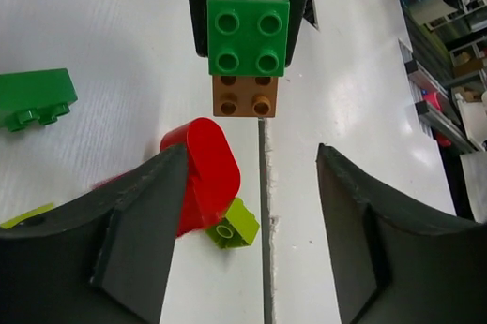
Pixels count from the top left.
**Question:** In this photo, would you say the yellow-green brick at x=233, y=228 is down or up from the red rounded brick at x=205, y=167?
**Answer:** down

**Question:** Does the red rounded brick at x=205, y=167 have to be shifted right or left in the frame to come in line with the gripper?
**Answer:** right

**Question:** As pictured, are the gripper fingers to the right or the left of the yellow-green brick at x=233, y=228?
**Answer:** right

